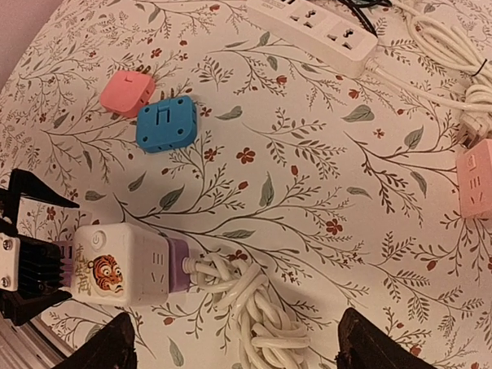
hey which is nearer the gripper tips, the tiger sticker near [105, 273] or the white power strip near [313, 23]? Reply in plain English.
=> The tiger sticker.
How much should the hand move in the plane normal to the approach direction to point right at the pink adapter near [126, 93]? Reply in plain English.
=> The alignment correction needed for the pink adapter near [126, 93] in the gripper's own frame is 0.125 m left and 0.060 m up.
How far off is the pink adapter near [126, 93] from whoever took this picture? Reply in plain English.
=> Depth: 0.301 m.
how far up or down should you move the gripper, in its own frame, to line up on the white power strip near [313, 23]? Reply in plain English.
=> The up/down move of the end effector in its own frame that lines it up with the white power strip near [313, 23] is 0.138 m up.
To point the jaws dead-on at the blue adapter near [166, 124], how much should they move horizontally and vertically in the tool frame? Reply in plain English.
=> Translate 0.068 m left and 0.028 m up.
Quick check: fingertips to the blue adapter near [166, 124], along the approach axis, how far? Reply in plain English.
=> 0.215 m.
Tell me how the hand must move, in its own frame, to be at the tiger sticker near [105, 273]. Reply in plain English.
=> Using the gripper's own axes, the move from the fingertips to the tiger sticker near [105, 273] is 0.084 m left, 0.033 m down and 0.061 m forward.
